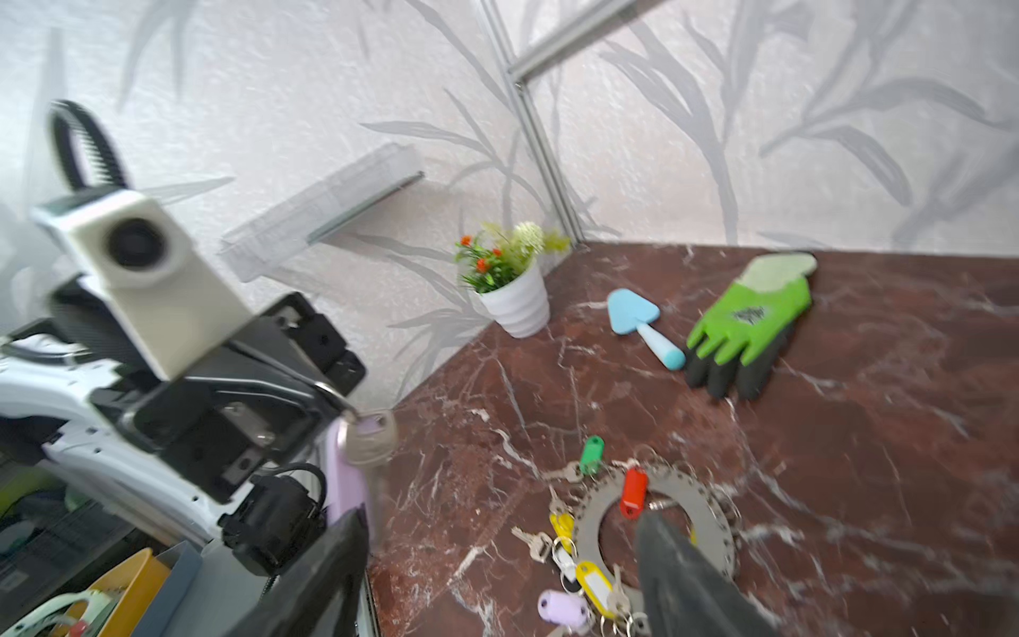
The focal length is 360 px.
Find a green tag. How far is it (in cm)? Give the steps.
Position in the image: (596, 445)
Edge pixels: (588, 475), (594, 436)
Apparent span = √((594 - 588)² + (475 - 436)²) = 39 px
Real span ≈ 4.5 cm
Depth = focal length · real span / apparent span = 360 · 4.5 / 39 = 41.5 cm
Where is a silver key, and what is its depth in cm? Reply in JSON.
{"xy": [539, 542], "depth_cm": 37.5}
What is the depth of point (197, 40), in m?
0.56
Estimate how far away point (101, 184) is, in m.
0.16
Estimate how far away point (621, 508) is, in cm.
36.0
